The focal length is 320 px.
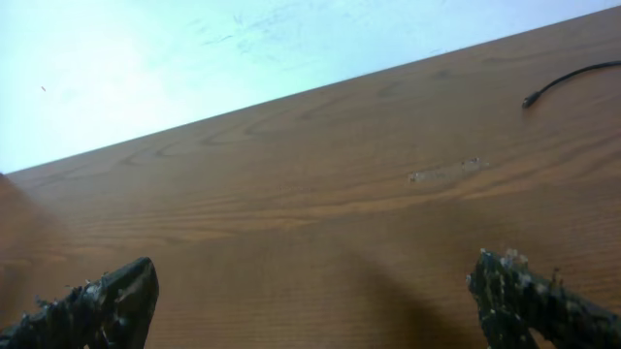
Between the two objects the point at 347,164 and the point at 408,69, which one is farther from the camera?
the point at 408,69

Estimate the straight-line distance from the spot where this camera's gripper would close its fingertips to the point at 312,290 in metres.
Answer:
0.195

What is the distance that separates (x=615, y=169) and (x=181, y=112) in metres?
0.679

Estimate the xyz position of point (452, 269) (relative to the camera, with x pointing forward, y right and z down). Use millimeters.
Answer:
(251, 116, 77)

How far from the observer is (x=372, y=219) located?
31.6 centimetres

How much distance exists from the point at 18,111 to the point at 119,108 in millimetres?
264

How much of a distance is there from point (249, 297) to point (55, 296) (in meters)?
0.277

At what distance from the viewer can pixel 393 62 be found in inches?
21.67

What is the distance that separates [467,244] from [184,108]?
1.941 feet

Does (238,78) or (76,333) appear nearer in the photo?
(76,333)

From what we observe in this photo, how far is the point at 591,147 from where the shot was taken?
0.296 metres

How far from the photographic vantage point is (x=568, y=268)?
0.733 ft

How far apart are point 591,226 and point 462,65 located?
0.327 m

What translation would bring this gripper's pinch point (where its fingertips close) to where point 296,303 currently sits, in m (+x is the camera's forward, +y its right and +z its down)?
(0.177, -0.010, 0.078)

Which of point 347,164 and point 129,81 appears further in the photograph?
point 129,81

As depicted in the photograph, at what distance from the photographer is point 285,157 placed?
45.5 cm

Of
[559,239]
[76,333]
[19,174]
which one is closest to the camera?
[76,333]

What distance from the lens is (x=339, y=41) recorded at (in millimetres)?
539

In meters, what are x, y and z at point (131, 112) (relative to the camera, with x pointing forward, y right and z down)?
(0.686, -0.386, -0.132)

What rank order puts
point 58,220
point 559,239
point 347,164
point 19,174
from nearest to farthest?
1. point 559,239
2. point 347,164
3. point 58,220
4. point 19,174

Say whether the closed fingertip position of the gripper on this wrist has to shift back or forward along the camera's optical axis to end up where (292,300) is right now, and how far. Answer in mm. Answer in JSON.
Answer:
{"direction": "forward", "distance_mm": 182}

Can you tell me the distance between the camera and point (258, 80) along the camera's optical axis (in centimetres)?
60.2

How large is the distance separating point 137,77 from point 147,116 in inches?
3.58

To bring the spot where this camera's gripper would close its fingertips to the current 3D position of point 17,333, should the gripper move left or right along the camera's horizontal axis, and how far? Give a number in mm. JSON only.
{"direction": "left", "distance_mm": 55}

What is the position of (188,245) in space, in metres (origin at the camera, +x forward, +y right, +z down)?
(0.378, -0.143, 0.087)

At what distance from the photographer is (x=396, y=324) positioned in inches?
9.14

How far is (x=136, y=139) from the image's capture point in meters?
0.725
